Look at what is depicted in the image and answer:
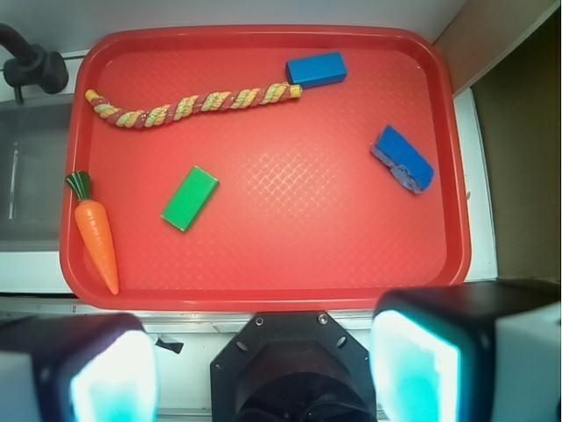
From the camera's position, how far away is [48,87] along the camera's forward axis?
0.999ft

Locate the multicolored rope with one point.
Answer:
(190,105)

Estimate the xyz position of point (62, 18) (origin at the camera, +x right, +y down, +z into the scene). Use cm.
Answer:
(-22.0, -21.2, 28.1)

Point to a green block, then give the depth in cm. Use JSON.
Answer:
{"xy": [190, 200], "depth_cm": 28.5}

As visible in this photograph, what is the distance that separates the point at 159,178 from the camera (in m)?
0.30

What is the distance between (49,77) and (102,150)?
103 millimetres

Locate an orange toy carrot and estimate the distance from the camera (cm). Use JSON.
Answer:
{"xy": [95, 232], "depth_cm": 27.2}

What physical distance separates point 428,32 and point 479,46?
0.07m

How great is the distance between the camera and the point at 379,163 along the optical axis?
0.31 m

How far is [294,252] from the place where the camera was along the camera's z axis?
294 millimetres

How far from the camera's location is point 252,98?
30.3 cm

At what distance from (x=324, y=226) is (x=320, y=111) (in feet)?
0.41

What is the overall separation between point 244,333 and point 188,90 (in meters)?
0.26

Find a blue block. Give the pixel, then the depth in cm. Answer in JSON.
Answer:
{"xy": [316, 70], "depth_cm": 30.7}

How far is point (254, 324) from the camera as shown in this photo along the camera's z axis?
0.27 m

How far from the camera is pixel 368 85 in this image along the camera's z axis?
31.7cm

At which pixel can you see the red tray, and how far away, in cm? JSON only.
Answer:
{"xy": [262, 294], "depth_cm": 28.1}

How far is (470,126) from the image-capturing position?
32.8cm

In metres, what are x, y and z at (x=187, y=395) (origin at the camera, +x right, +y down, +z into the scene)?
(-0.079, 0.179, 0.279)
